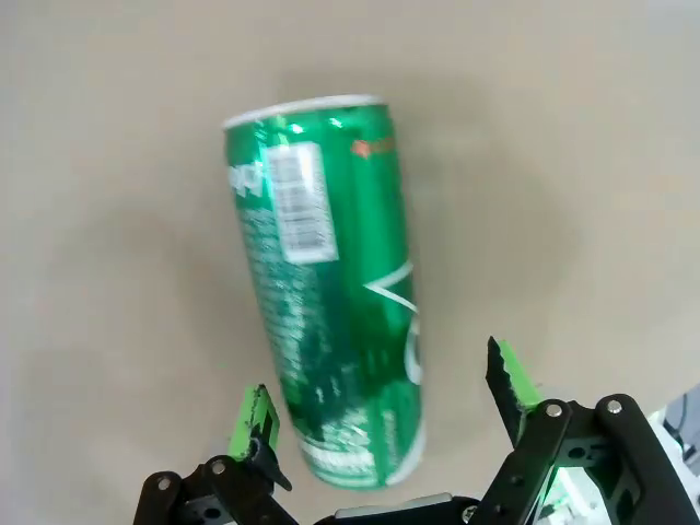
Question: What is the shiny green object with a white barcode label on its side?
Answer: A beverage can

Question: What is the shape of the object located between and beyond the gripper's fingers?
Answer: Cylindrical

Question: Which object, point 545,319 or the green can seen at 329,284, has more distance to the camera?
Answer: point 545,319

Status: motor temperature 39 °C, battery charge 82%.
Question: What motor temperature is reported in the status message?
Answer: The reported motor temperature is 39 °C.

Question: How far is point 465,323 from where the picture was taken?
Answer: 17.0 centimeters

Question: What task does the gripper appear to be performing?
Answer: Picking up an object

